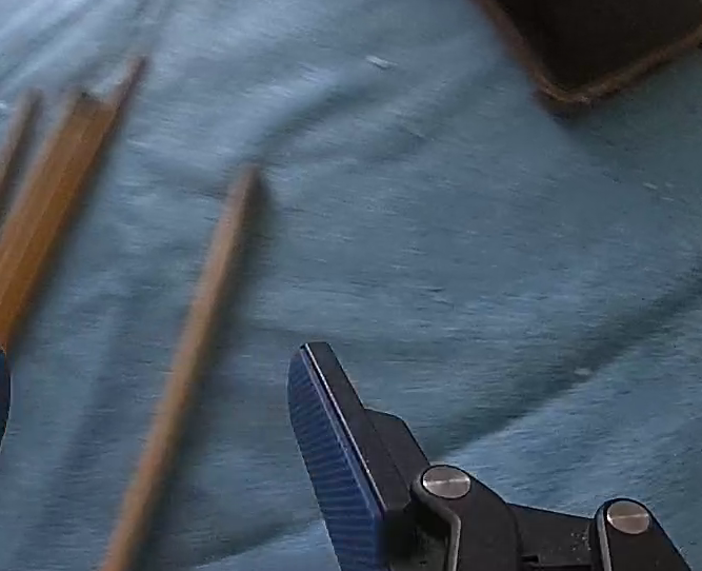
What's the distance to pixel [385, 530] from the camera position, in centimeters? Roughly 8.0 centimeters from the viewpoint.
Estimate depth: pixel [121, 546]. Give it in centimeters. Approximately 18.1 centimeters.
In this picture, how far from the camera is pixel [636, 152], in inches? I'd say 7.5 inches.
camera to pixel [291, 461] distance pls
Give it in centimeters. It's 18.2 centimeters away.
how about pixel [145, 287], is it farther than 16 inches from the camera Nope.
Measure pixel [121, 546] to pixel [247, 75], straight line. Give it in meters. Close to 0.185 meters.
